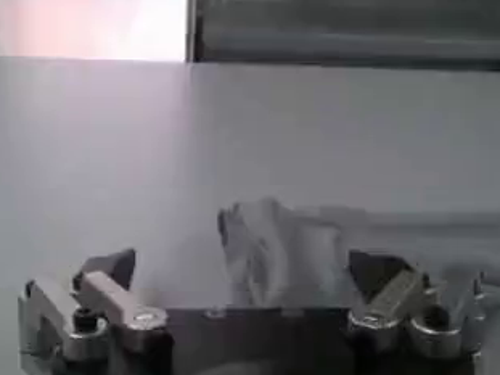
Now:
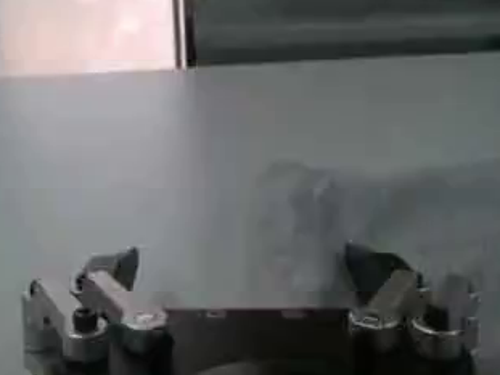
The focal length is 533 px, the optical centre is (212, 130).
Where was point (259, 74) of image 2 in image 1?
[253, 75]
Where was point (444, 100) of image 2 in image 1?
[424, 113]
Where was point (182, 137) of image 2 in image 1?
[167, 125]
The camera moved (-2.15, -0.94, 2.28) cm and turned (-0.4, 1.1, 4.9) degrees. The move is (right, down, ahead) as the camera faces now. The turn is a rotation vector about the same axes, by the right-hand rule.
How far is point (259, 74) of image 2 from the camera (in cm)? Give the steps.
Same point in image 1: (253, 75)
Lens distortion: small
Without the rotation = (253, 75) rotated by (0.4, -1.1, -4.9) degrees = (238, 68)
Shift in x = 238 - 259 = -21 px
Pixels from centre = 238 - 212 = 26 px
Depth = (focal length * move right - pixels from centre * move ahead) / shift = (533 * (-2.15) - 26 * 2.28) / (-21) = (-1145.95 - 59.28) / (-21) = -1205.23 / (-21) = 57.4 cm
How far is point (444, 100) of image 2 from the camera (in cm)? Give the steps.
Same point in image 1: (424, 113)
Lens distortion: small
Without the rotation = (424, 113) rotated by (0.4, -1.1, -4.9) degrees = (410, 92)
Shift in x = 410 - 444 = -34 px
Pixels from centre = 410 - 212 = 198 px
Depth = (focal length * move right - pixels from centre * move ahead) / shift = (533 * (-2.15) - 198 * 2.28) / (-34) = (-1145.95 - 451.44) / (-34) = -1597.39 / (-34) = 47.0 cm
